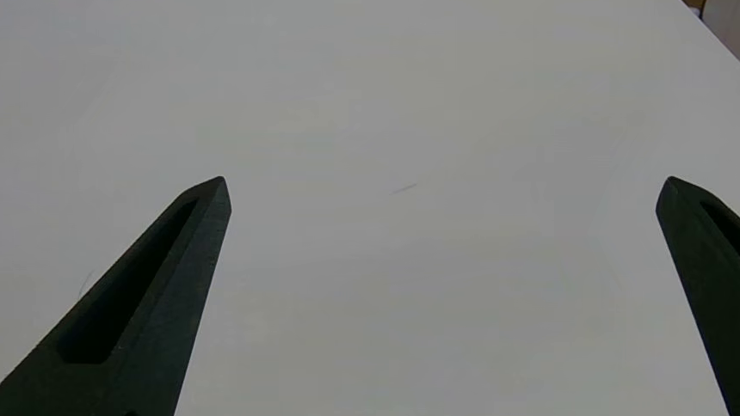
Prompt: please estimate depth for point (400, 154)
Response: 37.0 cm

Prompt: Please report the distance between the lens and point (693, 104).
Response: 40.7 cm

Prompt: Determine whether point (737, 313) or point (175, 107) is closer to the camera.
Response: Point (737, 313)

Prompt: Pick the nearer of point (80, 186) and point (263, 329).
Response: Point (263, 329)

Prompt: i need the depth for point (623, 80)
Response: 42.7 cm

